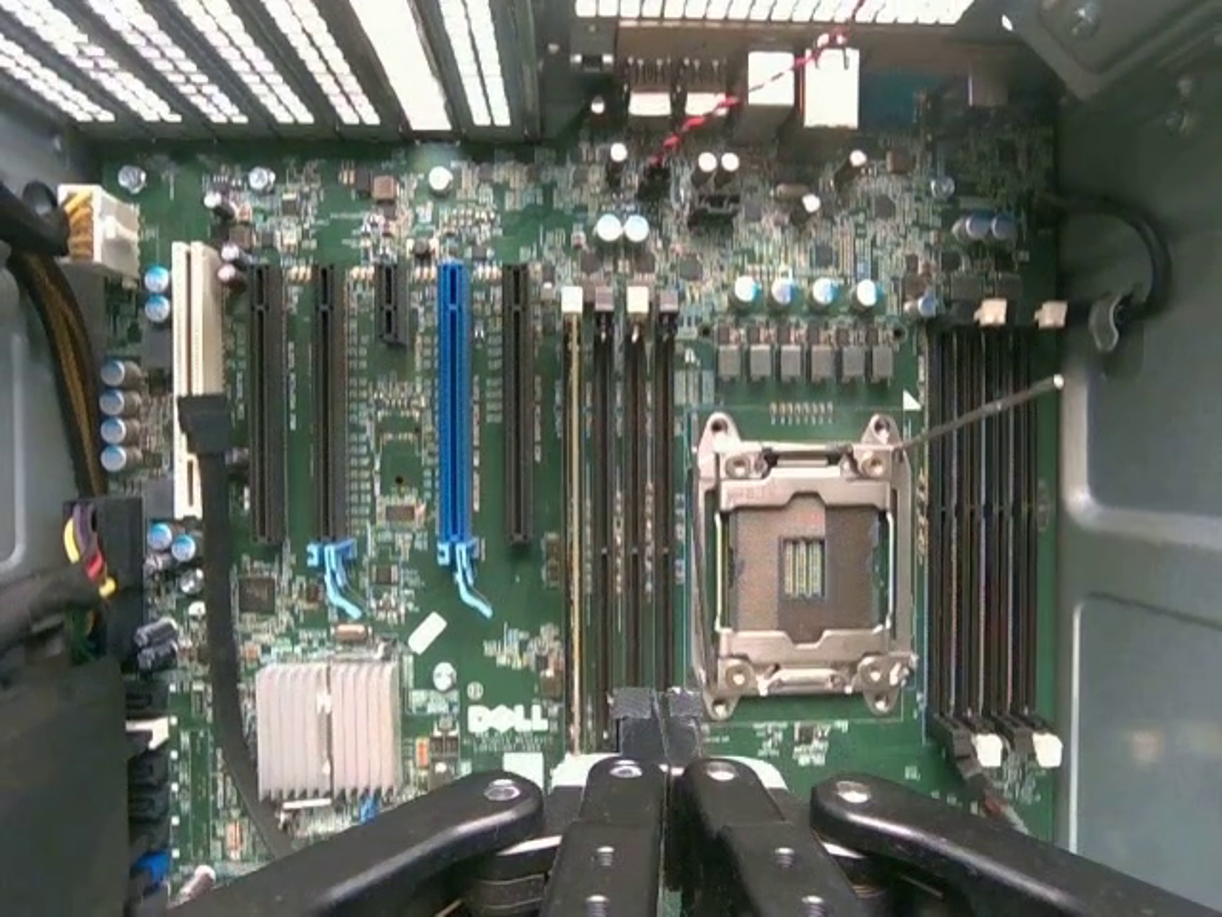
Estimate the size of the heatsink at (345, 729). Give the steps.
Actual size ≈ 4.5 cm
Opposite edges: (258, 731), (400, 728)
Size in the image = √((400 - 258)² + (731 - 728)²) = 142 px
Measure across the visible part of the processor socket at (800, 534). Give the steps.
Actual size ≈ 8.4 cm
Opposite edges: (798, 444), (804, 694)
Size in the image = √((804 - 798)² + (694 - 444)²) = 250 px
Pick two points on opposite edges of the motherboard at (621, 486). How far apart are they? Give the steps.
Actual size ≈ 30.7 cm
Opposite edges: (146, 510), (1054, 466)
Size in the image = √((1054 - 146)² + (510 - 466)²) = 909 px
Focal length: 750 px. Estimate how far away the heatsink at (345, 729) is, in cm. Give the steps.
Distance = focal length · actual size / size in the image = 750 · 4.5 / 142 = 23.8 cm
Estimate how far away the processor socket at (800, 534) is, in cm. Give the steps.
Distance = focal length · actual size / size in the image = 750 · 8.4 / 250 = 25.2 cm
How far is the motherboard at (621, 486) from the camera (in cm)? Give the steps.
Distance = focal length · actual size / size in the image = 750 · 30.7 / 909 = 25.3 cm
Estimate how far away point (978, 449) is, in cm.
25.6
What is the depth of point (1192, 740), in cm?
20.9
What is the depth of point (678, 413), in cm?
25.4
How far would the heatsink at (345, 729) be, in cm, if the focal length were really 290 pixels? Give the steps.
Distance = focal length · actual size / size in the image = 290 · 4.5 / 142 = 9.2 cm
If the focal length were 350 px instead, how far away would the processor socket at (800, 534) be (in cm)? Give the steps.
Distance = focal length · actual size / size in the image = 350 · 8.4 / 250 = 11.8 cm
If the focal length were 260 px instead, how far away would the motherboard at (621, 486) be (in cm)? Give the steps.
Distance = focal length · actual size / size in the image = 260 · 30.7 / 909 = 8.8 cm
